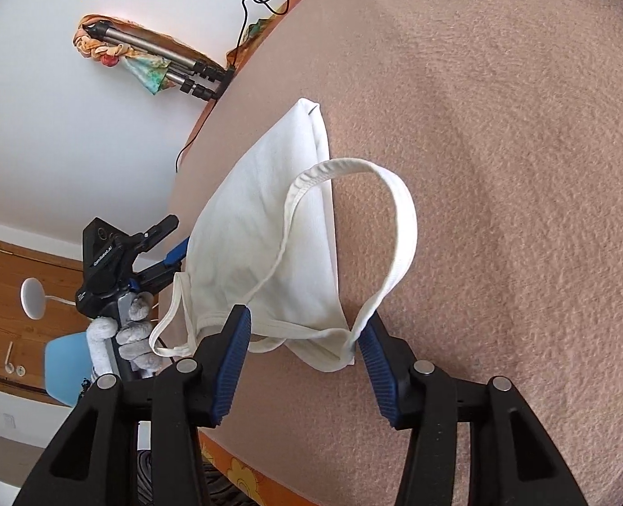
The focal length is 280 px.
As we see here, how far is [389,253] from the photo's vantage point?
129 millimetres

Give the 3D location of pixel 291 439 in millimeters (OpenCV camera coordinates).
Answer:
(-12, 122, 150)

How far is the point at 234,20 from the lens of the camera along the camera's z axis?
1.122 ft

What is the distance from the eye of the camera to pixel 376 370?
86mm

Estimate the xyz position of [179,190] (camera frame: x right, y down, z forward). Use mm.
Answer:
(-267, -126, 504)

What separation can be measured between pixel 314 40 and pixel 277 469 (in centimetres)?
37.8

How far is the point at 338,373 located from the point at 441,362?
0.057 meters

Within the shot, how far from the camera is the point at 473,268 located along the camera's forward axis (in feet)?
0.322

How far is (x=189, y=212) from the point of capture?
40.5cm

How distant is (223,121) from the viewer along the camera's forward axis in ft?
1.203

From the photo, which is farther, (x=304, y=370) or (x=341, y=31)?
(x=341, y=31)

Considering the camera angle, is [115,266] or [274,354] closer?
[274,354]

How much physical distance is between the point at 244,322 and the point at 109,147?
823 mm

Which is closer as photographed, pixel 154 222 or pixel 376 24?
pixel 376 24

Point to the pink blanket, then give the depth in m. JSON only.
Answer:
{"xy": [501, 184], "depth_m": 0.092}

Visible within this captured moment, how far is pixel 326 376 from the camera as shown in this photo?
142 millimetres

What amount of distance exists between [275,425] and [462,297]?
5.75 inches

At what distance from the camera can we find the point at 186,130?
2.003 ft
